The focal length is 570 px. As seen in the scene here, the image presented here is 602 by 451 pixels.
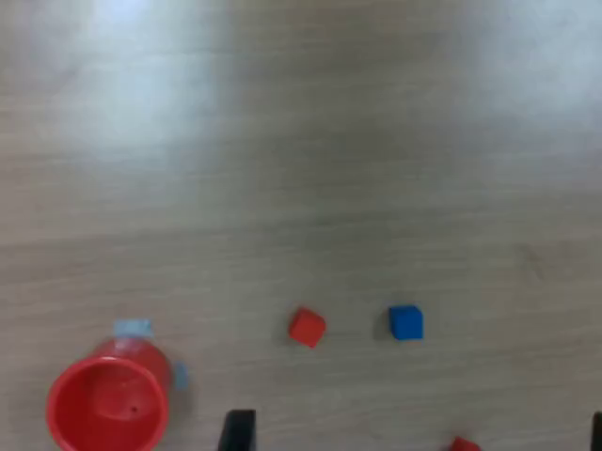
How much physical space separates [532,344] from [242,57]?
1.283 ft

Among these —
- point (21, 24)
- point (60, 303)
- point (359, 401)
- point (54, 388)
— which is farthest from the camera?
point (359, 401)

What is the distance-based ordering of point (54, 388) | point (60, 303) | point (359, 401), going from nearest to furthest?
point (54, 388)
point (60, 303)
point (359, 401)

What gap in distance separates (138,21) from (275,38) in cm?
11.7

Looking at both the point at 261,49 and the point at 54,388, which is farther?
the point at 261,49

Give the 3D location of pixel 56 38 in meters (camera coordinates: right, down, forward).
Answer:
(-0.206, -0.160, 0.491)

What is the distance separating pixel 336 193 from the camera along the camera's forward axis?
532mm

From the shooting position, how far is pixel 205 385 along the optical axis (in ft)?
1.794

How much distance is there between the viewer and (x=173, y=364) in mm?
541

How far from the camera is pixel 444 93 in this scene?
528mm

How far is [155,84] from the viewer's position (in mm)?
504

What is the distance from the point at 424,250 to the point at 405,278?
0.032 m

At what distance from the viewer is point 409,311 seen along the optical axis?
536 mm

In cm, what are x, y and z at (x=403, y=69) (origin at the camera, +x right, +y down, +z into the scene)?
(9.4, -14.2, 52.1)

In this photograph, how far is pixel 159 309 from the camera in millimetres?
532

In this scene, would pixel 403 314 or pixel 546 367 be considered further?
pixel 546 367

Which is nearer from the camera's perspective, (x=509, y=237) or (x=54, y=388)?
(x=54, y=388)

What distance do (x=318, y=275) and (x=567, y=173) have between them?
0.837ft

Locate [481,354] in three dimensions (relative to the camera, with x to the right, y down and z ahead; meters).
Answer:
(0.178, 0.125, 0.569)

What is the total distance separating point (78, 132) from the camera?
504 mm

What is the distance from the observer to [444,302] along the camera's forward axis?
557mm

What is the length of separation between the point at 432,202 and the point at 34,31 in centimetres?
37.9

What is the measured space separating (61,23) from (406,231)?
354 millimetres
